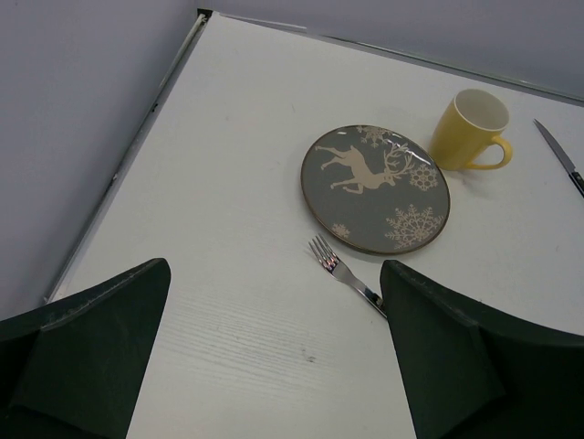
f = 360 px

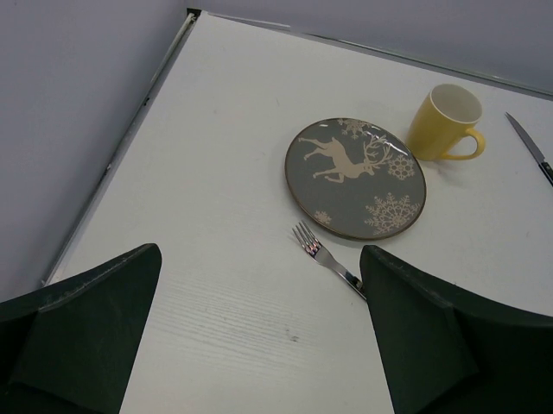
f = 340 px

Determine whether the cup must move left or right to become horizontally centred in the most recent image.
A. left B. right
A.
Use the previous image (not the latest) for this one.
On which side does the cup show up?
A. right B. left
A.
